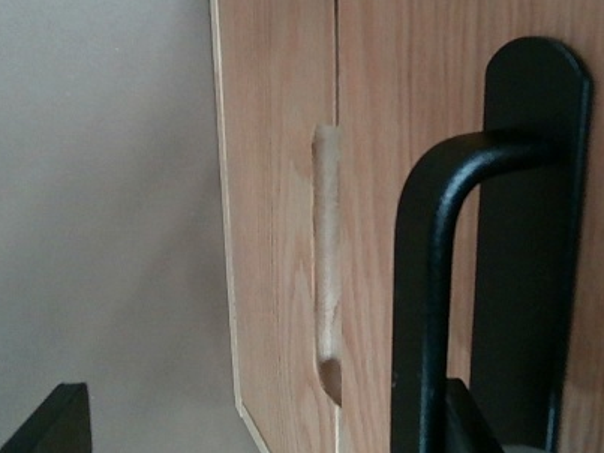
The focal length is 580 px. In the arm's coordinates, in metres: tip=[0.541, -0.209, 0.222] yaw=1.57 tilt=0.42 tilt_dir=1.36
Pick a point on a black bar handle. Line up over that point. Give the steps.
Black bar handle: pixel (445, 303)
Going straight down, the gripper lands at: (136, 181)
Gap right in the picture ≈ 0.028 m
Gap up in the picture ≈ 0.034 m, ignoring height (the point only appears below the landing spot because of the viewpoint)
Picture right, in the arm's axes = (cos(yaw), sin(yaw)) = (cos(1.57), sin(1.57)) = (0.001, 1.000)
Picture up, in the arm's axes = (-sin(yaw), cos(yaw)) = (-1.000, 0.001)
Move = gap right * picture right + gap up * picture up = 0.028 * (0.001, 1.000) + 0.034 * (-1.000, 0.001) = (-0.034, 0.028) m
Goal = tip + move = (0.541, -0.209) + (-0.034, 0.028) = (0.507, -0.181) m
Distance to move = sqrt((-0.034)^2 + 0.028^2) = 0.044 m
Lined up already (within 0.02 m)? 0.044 >= 0.02, so no
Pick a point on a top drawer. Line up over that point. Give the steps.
Top drawer: pixel (475, 35)
Going straight down, the gripper lands at: (136, 181)
Gap right in the picture ≈ 0.058 m
Gap up in the picture ≈ 0.089 m
Picture right, in the arm's axes = (cos(yaw), sin(yaw)) = (cos(1.57), sin(1.57)) = (0.001, 1.000)
Picture up, in the arm's axes = (-sin(yaw), cos(yaw)) = (-1.000, 0.001)
Move = gap right * picture right + gap up * picture up = 0.058 * (0.001, 1.000) + 0.089 * (-1.000, 0.001) = (-0.089, 0.058) m
Goal = tip + move = (0.541, -0.209) + (-0.089, 0.058) = (0.452, -0.151) m
Distance to move = sqrt((-0.089)^2 + 0.058^2) = 0.106 m
Lined up already (within 0.02 m)? 0.106 >= 0.02, so no
